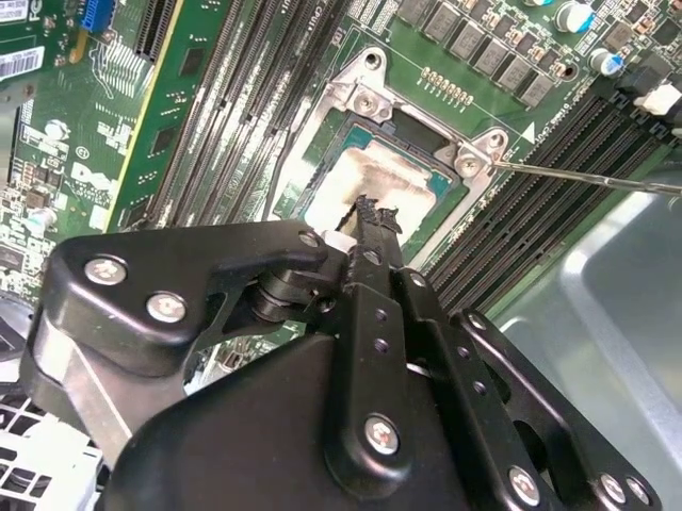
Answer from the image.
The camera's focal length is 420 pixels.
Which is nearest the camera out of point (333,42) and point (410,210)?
point (333,42)
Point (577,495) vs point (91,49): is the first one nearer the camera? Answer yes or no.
yes
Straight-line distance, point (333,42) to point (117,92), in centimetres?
8.1
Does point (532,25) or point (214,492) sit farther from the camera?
point (532,25)
